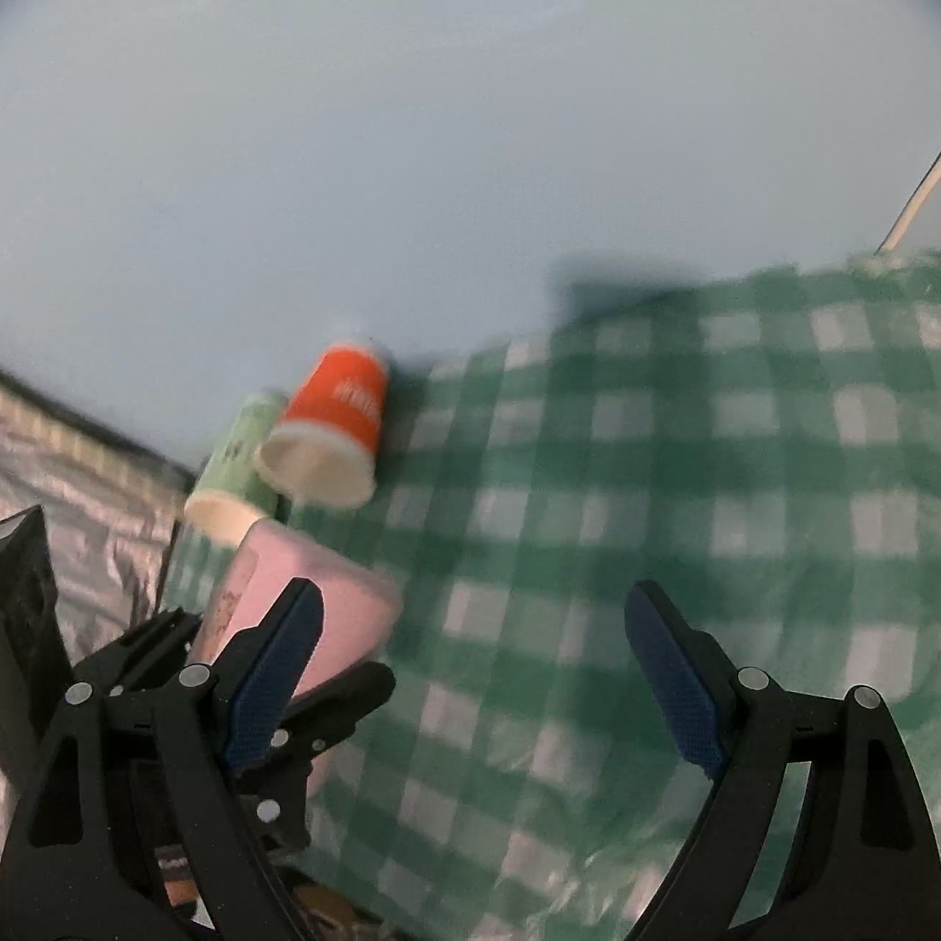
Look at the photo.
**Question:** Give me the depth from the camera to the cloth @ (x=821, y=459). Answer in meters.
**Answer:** 0.160 m

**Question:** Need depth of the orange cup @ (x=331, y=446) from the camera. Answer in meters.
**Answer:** 0.269 m

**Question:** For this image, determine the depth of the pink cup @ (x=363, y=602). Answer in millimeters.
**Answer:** 159 mm

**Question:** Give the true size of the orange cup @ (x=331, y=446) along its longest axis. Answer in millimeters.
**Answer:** 119 mm

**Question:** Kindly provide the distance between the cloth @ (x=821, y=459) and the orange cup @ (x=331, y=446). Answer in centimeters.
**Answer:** 27.2 cm

